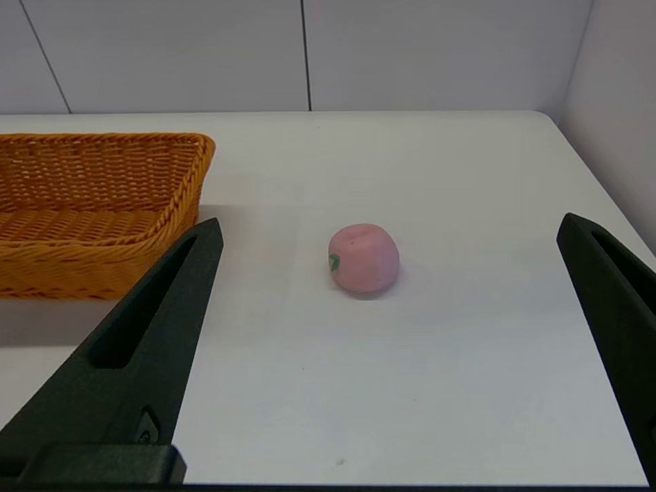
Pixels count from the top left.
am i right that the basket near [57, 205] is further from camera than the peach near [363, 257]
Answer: Yes
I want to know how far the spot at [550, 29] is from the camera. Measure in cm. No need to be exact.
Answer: I'd estimate 61 cm.
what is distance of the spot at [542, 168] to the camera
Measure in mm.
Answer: I'd say 562 mm.
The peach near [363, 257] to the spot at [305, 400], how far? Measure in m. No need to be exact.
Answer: Looks like 0.12 m.
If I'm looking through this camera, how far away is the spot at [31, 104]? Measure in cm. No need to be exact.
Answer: It's 74 cm away.
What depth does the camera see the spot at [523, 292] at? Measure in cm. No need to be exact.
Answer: It's roughly 39 cm from the lens.
